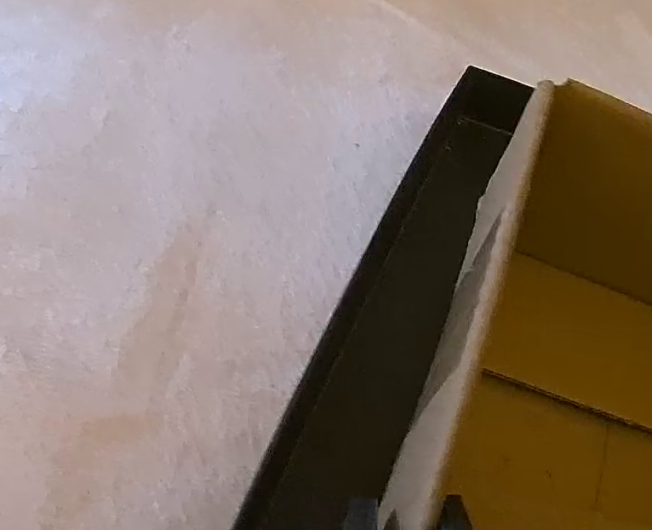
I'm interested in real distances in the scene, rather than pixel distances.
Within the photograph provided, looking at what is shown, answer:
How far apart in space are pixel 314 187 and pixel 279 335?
0.087m

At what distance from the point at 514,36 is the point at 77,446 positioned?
1.249 ft

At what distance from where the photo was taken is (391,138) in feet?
1.117

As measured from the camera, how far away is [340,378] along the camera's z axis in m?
0.243

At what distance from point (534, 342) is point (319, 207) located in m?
0.120

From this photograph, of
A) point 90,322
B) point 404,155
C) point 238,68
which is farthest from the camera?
point 238,68

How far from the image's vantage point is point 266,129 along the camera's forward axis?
1.103 ft

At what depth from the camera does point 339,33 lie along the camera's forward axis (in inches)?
15.75

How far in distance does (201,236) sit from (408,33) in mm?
216

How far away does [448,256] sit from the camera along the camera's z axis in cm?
28.6

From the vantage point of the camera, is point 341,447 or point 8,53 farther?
point 8,53

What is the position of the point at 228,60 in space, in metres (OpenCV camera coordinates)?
(-0.062, -0.126, 0.373)

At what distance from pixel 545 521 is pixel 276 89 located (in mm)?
271

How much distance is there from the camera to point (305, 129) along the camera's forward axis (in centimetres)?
33.8

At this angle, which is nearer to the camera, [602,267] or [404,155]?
[602,267]

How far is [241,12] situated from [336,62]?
86 millimetres

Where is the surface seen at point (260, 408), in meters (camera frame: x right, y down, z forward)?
(-0.026, 0.054, 0.238)

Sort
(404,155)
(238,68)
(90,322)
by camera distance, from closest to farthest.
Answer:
(90,322) < (404,155) < (238,68)

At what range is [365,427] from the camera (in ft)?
0.765

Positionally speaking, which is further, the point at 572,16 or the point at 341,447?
the point at 572,16

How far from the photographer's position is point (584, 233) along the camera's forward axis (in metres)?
0.253

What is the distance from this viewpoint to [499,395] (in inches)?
9.24

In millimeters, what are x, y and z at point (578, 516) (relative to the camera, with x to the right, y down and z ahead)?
(92, 91, 205)
